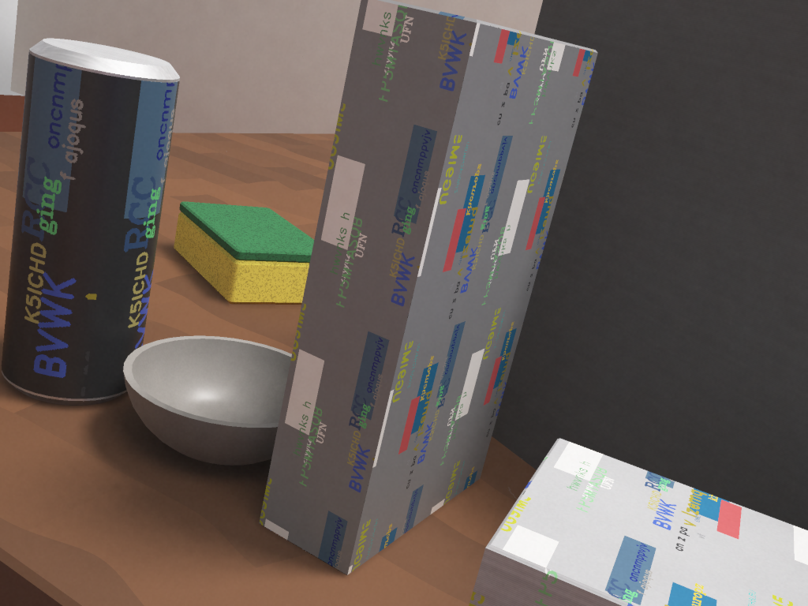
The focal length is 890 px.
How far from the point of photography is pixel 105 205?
323 millimetres

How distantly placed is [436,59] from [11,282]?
0.643 feet

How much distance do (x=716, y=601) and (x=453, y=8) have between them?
3.850 m

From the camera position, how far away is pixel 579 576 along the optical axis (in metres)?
0.190

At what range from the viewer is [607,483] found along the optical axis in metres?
0.235

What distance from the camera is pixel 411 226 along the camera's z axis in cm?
25.2

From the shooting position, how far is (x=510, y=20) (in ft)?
12.130

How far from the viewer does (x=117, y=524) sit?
0.284m

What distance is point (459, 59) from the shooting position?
0.236 m

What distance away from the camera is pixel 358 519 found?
278 mm

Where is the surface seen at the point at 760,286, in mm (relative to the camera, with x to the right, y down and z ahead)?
(120, -6, 300)

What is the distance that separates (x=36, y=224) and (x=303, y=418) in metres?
0.127

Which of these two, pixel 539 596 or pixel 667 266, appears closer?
pixel 539 596

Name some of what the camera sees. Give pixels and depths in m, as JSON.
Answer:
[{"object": "can", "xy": [85, 218], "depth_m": 0.322}, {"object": "sponge", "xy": [245, 252], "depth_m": 0.487}]

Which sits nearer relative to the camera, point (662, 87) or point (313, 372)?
point (313, 372)

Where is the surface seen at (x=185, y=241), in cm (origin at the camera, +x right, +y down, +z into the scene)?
(-13.4, -3.7, 54.7)

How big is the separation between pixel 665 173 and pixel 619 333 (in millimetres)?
64

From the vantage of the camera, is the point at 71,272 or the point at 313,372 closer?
the point at 313,372
